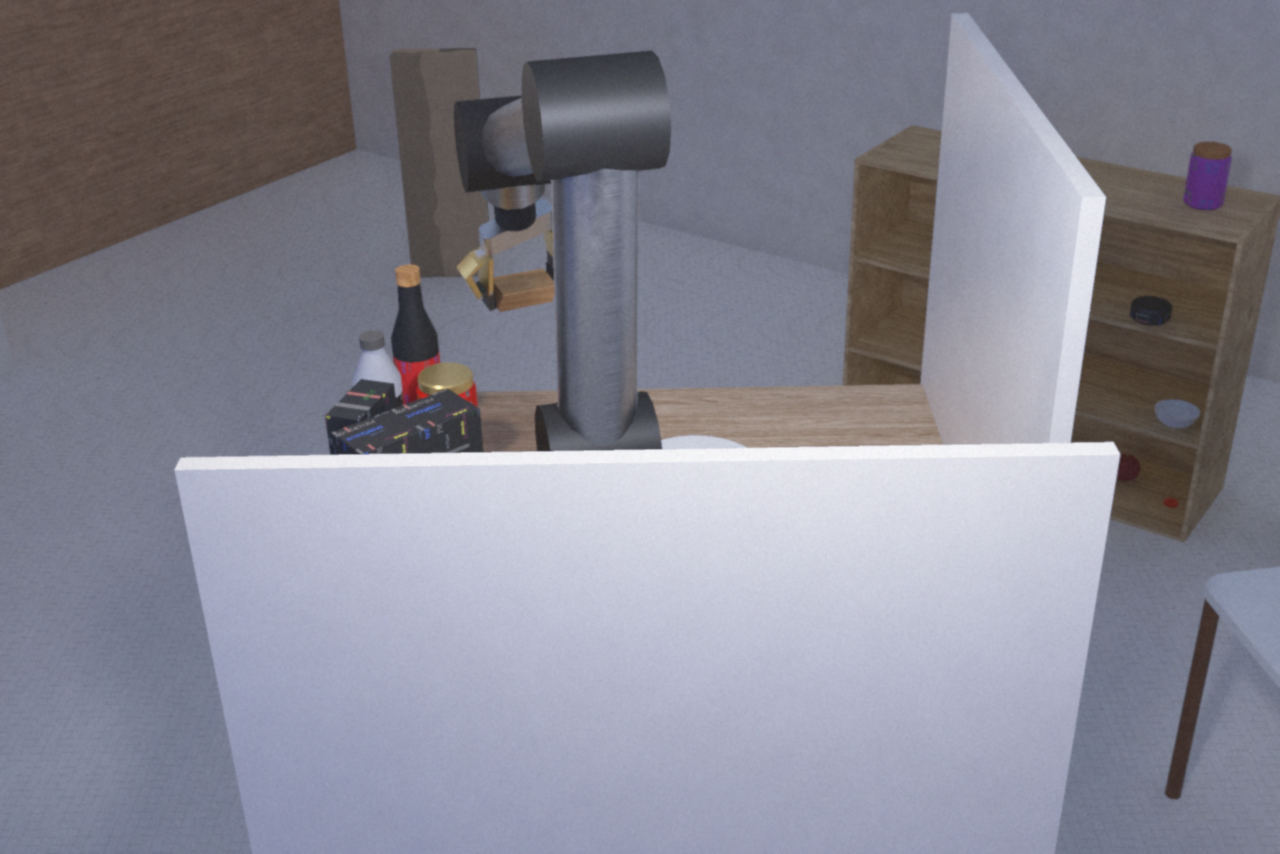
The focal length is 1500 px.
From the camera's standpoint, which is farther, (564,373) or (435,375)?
(435,375)

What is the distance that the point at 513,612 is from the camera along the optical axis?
134.6 cm

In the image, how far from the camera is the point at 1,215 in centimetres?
460.2

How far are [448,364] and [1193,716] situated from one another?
1.48 m

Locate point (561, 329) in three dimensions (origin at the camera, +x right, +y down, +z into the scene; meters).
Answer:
(-0.077, -0.096, 1.467)

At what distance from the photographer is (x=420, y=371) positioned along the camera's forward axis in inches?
75.32

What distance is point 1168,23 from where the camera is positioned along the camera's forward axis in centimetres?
376.5

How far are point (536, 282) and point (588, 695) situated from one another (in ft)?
2.42

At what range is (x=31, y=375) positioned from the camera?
4158mm

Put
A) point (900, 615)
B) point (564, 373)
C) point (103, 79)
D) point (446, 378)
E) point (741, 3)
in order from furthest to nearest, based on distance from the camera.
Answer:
point (103, 79) > point (741, 3) > point (446, 378) > point (564, 373) > point (900, 615)

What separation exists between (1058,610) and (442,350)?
10.076 feet

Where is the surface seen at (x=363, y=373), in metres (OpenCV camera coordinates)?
(-0.335, -0.065, 1.810)

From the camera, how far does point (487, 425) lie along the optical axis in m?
2.00

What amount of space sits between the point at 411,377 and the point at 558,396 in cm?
43.8

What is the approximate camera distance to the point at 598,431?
59.72 inches

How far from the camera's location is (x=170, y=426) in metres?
3.89

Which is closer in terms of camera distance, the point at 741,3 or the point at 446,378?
the point at 446,378

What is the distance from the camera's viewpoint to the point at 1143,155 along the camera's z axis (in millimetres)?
3944

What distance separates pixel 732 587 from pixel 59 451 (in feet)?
9.54

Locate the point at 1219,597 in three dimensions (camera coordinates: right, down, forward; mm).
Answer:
(931, 274, 2403)

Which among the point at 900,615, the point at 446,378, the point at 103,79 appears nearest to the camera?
the point at 900,615

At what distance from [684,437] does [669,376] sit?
2.17 meters

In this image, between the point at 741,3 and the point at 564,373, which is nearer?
the point at 564,373
